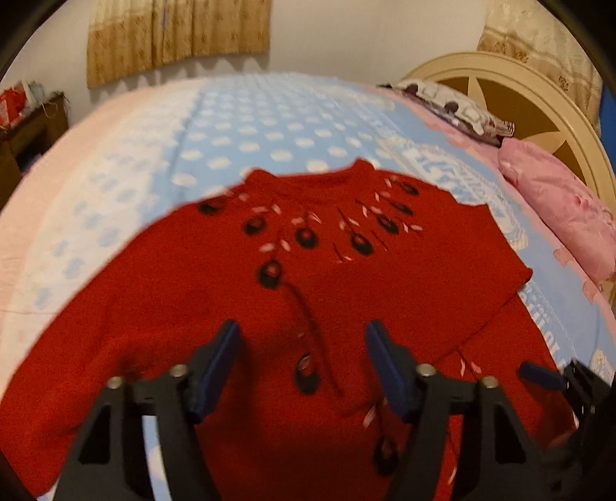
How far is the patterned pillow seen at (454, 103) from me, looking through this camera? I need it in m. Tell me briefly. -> 0.680 metres, roughly.
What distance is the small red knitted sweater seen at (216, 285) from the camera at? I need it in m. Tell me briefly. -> 0.170 metres.
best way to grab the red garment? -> pinch a fold of fabric, lift slowly
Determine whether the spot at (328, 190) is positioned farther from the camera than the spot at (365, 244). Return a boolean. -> true
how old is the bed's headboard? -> can't tell its age from a photo
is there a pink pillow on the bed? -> yes, on the right side
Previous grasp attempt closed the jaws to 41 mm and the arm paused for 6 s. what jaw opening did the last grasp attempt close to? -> 41 mm
